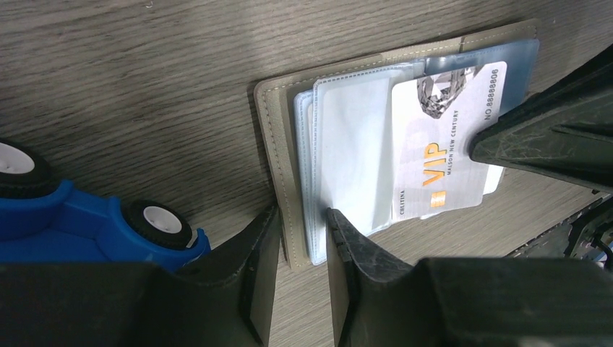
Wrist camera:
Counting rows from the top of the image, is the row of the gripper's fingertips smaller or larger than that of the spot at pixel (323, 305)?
smaller

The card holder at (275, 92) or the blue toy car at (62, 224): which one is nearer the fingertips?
card holder

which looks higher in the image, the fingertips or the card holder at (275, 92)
the card holder at (275, 92)

